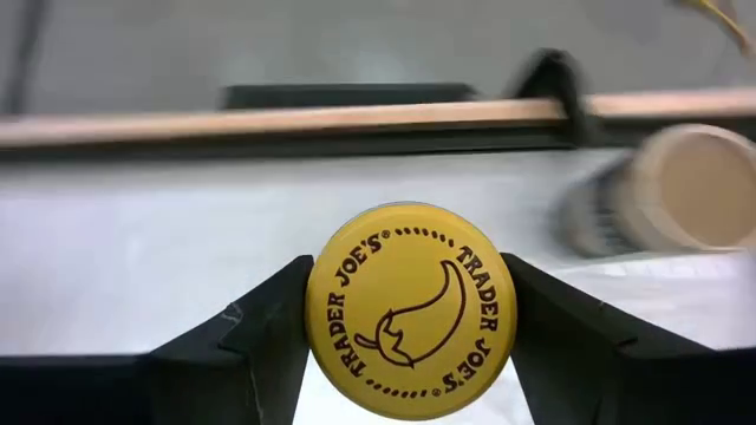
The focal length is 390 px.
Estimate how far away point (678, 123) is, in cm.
28.4
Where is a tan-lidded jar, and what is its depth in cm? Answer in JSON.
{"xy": [669, 188], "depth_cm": 17.0}
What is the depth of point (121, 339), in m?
0.279
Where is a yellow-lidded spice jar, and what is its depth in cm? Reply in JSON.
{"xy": [410, 309], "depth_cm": 8.5}
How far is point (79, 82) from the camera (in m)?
0.356
